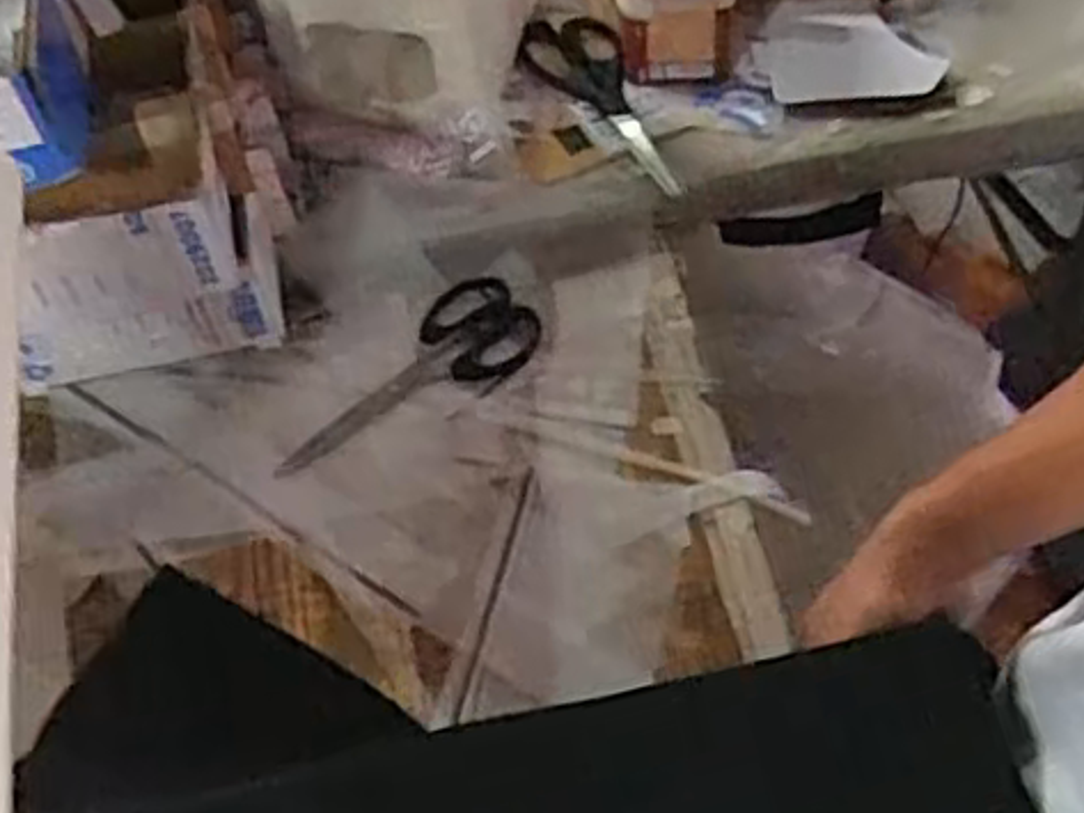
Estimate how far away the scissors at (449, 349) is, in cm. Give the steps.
Edge pixels: (485, 275), (299, 472)
Physical size across the view ≈ 16.4 cm
Apparent size = sqrt((485 - 299)^2 + (472 - 275)^2) = 271 px
Focal length ≈ 1330 px
Depth = focal length * physical size / apparent size = 1330 * 16.4 / 271 = 80.5 cm
